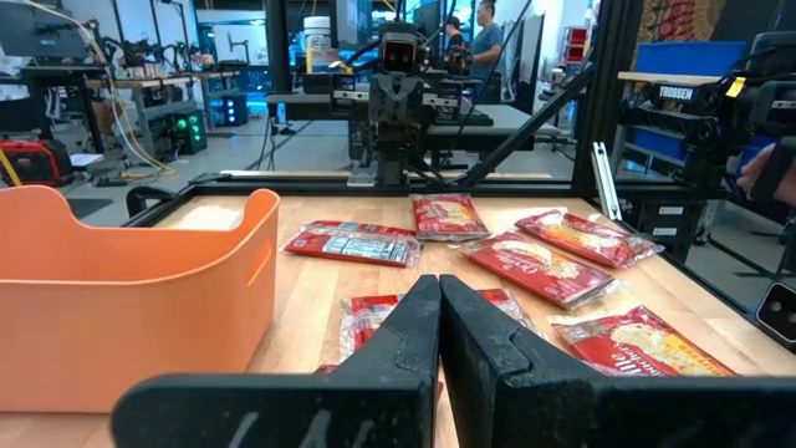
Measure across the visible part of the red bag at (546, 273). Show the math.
Real size: about 16.1 cm
Opposite edges: (476, 242), (599, 297)
Size in the image = sqrt((599 - 476)^2 + (297 - 242)^2) = 135 px
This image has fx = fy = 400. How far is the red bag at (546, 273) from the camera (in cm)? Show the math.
Distance from the camera = focal length * real size / size in the image = 400 * 16.1 / 135 = 47.7 cm
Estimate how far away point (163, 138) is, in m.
4.467
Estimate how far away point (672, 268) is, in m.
0.493
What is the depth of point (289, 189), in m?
0.743
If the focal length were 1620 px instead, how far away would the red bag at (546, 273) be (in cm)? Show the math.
Distance from the camera = focal length * real size / size in the image = 1620 * 16.1 / 135 = 193.2 cm
